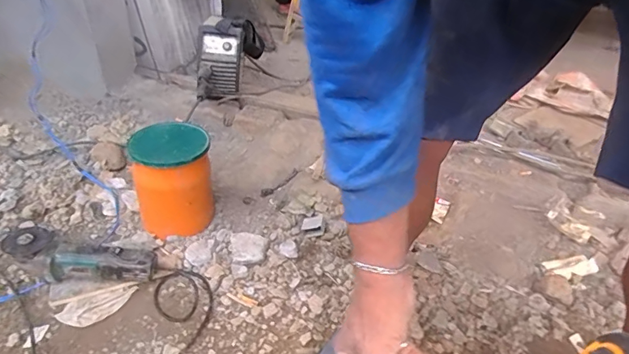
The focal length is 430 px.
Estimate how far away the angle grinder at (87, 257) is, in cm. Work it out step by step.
Edges: (0, 244), (151, 278)
Actual size ≈ 30.6 cm
Size in pixels = √((151 - 0)² + (278 - 244)²) = 155 px
Depth = focal length × actual size / size in pixels = 430 × 30.6 / 155 = 84.9 cm
